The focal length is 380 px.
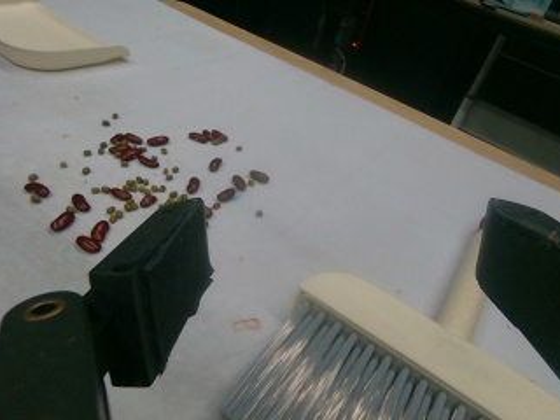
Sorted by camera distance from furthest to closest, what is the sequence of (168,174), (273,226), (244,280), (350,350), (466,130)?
(466,130) → (168,174) → (273,226) → (244,280) → (350,350)

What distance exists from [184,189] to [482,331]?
0.713 feet

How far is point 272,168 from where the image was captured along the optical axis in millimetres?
316

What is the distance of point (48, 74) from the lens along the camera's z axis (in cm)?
36.6

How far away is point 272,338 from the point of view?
198 millimetres

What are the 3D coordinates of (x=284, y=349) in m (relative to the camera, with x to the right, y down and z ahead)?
(0.002, 0.067, 0.184)

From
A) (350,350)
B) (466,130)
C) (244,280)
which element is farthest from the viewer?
(466,130)

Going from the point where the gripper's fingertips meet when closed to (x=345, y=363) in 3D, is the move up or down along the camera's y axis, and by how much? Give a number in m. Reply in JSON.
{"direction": "down", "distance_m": 0.067}

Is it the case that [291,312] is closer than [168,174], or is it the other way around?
[291,312]

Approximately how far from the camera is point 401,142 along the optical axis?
0.401 m

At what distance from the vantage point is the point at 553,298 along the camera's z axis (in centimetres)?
6.9

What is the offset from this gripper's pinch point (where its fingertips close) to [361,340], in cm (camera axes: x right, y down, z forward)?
(2.2, 5.8, 7.4)

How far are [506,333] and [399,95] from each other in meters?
1.742

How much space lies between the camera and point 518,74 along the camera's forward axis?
1413 mm

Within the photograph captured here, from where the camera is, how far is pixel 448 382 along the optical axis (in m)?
0.167

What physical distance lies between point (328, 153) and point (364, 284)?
175 millimetres

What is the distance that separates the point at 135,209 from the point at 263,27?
1.507 metres

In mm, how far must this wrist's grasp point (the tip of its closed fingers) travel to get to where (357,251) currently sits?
154

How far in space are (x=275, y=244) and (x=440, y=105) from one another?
1.680m

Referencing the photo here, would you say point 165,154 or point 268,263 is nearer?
point 268,263

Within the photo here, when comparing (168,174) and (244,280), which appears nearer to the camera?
(244,280)

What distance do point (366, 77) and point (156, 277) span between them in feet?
6.495

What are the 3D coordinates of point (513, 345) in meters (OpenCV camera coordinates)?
(0.143, 0.083, 0.221)

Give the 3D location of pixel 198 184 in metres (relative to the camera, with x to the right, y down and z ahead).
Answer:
(-0.058, -0.018, 0.279)

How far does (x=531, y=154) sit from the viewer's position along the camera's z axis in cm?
149.8

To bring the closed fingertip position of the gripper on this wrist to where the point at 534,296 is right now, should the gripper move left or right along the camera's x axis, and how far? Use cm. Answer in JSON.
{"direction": "right", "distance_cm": 3.4}

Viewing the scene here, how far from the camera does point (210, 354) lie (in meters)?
0.186
